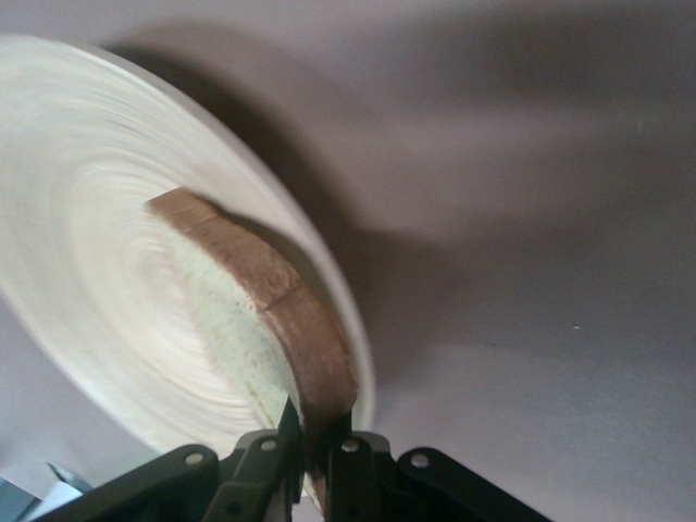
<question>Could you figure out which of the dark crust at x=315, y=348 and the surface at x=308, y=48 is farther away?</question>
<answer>The surface at x=308, y=48</answer>
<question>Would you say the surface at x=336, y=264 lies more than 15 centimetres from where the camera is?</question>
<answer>Yes</answer>
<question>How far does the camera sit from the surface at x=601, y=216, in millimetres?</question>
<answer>About 149 millimetres</answer>
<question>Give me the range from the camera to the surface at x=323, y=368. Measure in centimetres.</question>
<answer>About 13.3 centimetres</answer>
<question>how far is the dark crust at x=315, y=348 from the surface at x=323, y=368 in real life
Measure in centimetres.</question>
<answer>About 0.7 centimetres</answer>
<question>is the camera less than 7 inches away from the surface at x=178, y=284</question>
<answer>No</answer>
